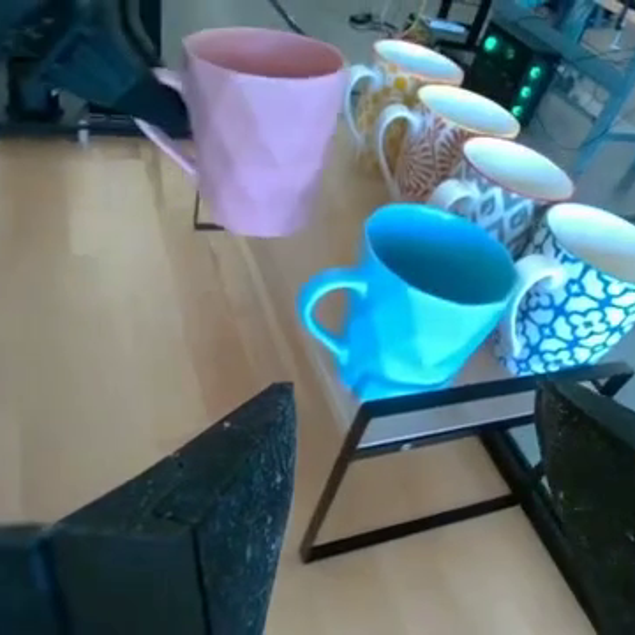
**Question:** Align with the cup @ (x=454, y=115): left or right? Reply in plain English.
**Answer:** The lateral correction needed for the cup @ (x=454, y=115) is to the right.

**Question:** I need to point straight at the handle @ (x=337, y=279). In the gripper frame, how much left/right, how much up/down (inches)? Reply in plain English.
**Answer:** The sideways and vertical offset from the gripper's axis to the handle @ (x=337, y=279) is 0.7 inches to the left and 1.1 inches down.

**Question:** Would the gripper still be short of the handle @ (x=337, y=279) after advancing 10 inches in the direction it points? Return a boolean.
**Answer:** False

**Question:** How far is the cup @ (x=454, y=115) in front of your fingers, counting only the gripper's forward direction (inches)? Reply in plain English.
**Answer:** Along the tool axis, the cup @ (x=454, y=115) sits beyond the tool tip by 14.5 inches.

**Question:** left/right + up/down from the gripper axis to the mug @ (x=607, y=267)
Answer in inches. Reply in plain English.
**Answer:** The sideways and vertical offset from the gripper's axis to the mug @ (x=607, y=267) is 5.4 inches to the right and 1.3 inches down.

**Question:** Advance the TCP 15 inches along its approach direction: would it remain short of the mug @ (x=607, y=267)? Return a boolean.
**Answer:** False

